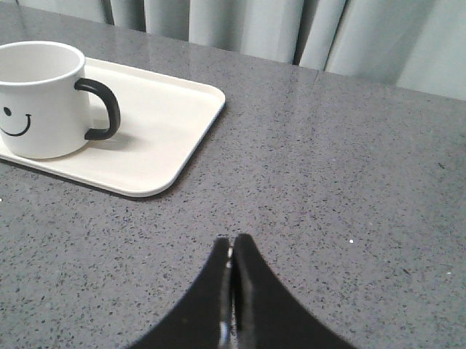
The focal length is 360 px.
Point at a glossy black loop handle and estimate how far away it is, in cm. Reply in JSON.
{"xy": [92, 86], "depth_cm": 33.1}
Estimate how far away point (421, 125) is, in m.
0.47
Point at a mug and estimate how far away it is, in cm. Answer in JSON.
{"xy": [46, 120], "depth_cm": 32.6}
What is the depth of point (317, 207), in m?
0.34
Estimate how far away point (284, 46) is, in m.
0.58
